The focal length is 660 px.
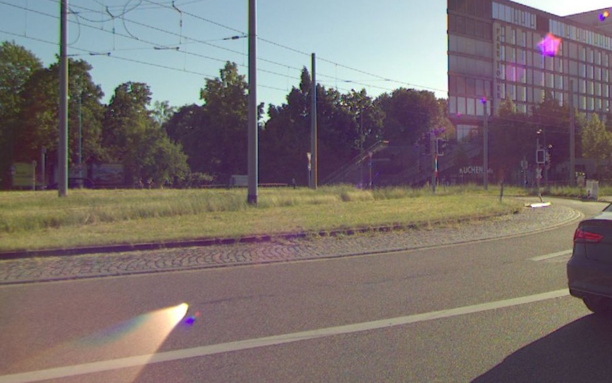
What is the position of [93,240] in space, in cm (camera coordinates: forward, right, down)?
(1127, -337, 76)

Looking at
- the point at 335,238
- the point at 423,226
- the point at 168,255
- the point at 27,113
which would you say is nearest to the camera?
the point at 168,255

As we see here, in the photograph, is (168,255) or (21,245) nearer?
(168,255)

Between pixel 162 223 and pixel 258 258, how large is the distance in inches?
150

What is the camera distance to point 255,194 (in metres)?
23.0

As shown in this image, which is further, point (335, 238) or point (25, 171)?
point (25, 171)

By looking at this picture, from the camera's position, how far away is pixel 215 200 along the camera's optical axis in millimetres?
21135

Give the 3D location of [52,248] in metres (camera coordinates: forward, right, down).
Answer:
(10.86, -3.85, 0.84)

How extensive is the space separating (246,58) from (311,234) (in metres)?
11.6

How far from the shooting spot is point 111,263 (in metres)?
9.51

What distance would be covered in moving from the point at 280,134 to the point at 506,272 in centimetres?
5926

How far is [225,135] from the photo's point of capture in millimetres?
67581

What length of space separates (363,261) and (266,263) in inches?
53.3

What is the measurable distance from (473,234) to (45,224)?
8703 mm

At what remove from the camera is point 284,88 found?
68.6m

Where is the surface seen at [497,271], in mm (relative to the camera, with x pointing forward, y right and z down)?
(8558, 2550, 1034)

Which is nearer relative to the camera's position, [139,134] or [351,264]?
[351,264]

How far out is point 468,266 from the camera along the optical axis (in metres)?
8.96

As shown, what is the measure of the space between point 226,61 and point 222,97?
13.3 ft

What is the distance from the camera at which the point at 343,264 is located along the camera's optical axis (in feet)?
30.4

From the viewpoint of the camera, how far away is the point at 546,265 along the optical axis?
18.0ft

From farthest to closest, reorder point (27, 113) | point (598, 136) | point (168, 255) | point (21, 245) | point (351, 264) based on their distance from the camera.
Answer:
point (27, 113) > point (598, 136) > point (21, 245) > point (168, 255) > point (351, 264)

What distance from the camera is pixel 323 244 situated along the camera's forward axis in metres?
11.3
